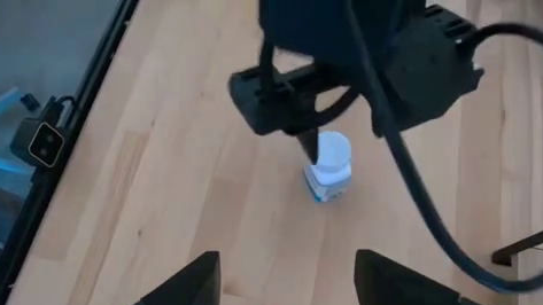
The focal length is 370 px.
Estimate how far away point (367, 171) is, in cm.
44.2
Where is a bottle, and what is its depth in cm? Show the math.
Location: (326, 173)
Opposite edges: (305, 166), (350, 166)
Apparent span = 350 - 305 = 45 px
Real span ≈ 4.6 cm
Distance from the camera = focal length × real span / apparent span = 370 × 4.6 / 45 = 37.8 cm
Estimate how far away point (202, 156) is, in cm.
46.2
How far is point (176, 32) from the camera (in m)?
0.536
